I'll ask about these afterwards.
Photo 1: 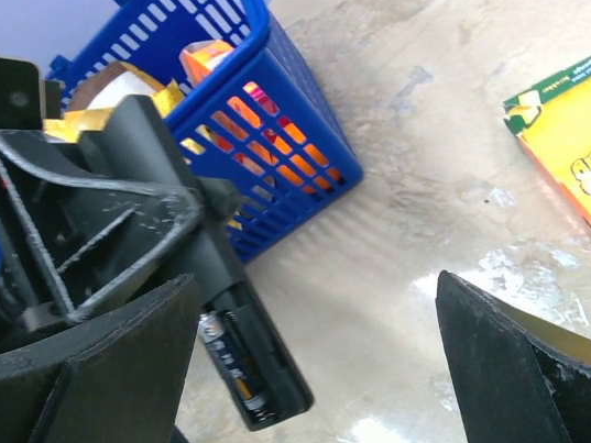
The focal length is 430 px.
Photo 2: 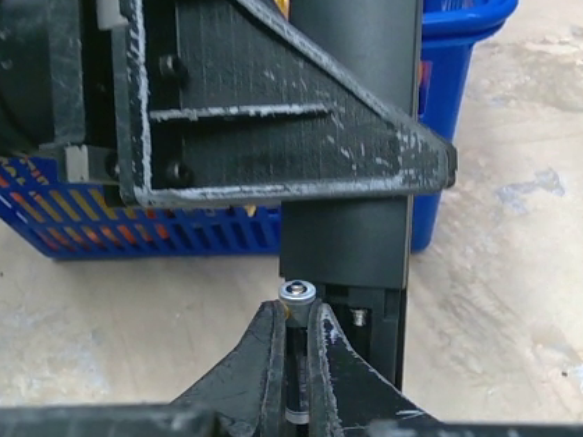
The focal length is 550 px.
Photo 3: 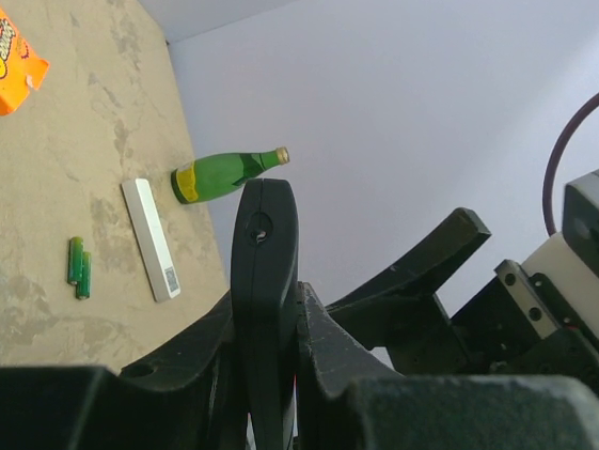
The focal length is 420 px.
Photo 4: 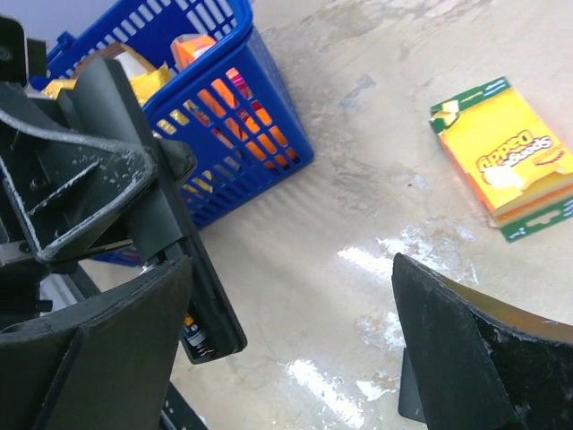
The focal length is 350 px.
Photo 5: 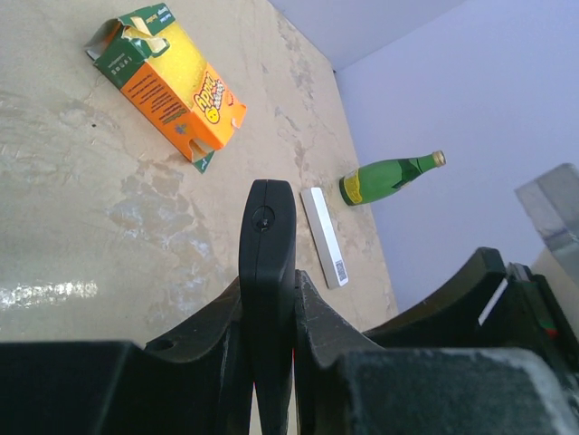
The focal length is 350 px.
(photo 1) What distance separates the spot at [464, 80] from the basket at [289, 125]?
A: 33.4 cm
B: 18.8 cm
B
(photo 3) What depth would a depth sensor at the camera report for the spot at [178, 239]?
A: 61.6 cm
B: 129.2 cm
A
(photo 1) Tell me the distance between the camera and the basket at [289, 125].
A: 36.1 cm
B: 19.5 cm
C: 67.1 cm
A
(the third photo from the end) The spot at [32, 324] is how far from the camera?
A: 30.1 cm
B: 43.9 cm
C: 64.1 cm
A
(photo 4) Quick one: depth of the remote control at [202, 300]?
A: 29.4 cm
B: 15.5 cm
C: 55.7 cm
B
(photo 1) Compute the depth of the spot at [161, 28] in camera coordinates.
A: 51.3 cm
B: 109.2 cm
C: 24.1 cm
A
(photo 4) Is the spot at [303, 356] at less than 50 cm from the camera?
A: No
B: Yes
B
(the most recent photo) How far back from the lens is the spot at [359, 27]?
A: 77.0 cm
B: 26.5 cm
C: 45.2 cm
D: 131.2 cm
A
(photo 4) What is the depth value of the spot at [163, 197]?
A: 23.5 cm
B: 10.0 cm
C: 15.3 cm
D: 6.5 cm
C
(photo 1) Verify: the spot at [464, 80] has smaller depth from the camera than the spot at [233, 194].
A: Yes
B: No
B
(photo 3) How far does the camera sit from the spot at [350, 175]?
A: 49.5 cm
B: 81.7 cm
B
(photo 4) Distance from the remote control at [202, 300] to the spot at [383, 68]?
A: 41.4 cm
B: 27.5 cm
A
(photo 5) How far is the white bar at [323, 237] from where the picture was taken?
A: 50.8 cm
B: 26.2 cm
A
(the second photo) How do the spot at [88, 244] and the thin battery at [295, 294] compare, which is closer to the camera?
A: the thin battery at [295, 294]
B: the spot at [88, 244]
A
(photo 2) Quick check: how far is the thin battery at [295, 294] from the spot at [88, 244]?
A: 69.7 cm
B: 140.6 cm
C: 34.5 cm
C
